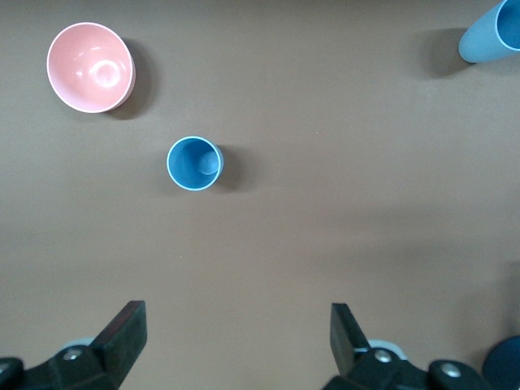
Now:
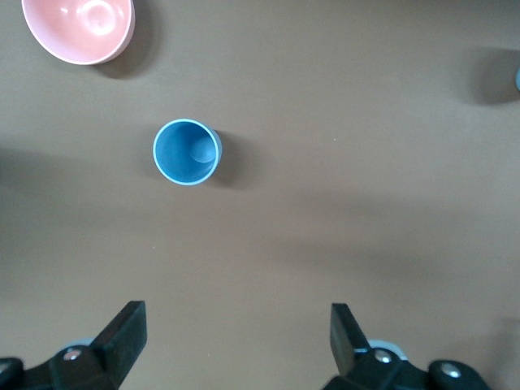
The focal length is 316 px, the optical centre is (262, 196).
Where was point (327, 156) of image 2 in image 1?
[314, 148]
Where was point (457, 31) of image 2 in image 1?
[398, 23]
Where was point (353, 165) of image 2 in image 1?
[338, 151]
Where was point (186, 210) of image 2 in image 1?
[203, 218]
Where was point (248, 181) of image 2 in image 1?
[250, 183]
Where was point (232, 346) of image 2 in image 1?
[266, 335]
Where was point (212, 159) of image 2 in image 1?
[216, 169]
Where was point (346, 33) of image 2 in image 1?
[307, 44]
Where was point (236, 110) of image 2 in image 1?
[229, 125]
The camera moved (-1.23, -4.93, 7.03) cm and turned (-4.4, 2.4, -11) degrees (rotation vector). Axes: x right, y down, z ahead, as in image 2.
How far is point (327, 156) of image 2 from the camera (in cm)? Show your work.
Match in image 1: (314, 148)
Lens distortion: small
Without the rotation = (314, 148) rotated by (4.4, -2.4, 11) degrees = (312, 133)
Disparity in y = 133 - 156 = -23 px
Pixels from centre = 133 - 196 = -63 px
Depth = (focal length * move down - pixels from centre * move ahead) / disparity = (316 * (-4.93) - (-63) * 7.03) / (-23) = (-1557.88 - (-442.89)) / (-23) = -1114.99 / (-23) = 48.5 cm
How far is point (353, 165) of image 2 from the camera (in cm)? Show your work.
Match in image 1: (338, 151)
Lens distortion: small
Without the rotation = (338, 151) rotated by (4.4, -2.4, 11) degrees = (335, 141)
Disparity in y = 141 - 165 = -24 px
Pixels from centre = 141 - 196 = -55 px
Depth = (focal length * move down - pixels from centre * move ahead) / disparity = (316 * (-4.93) - (-55) * 7.03) / (-24) = (-1557.88 - (-386.65)) / (-24) = -1171.23 / (-24) = 48.8 cm
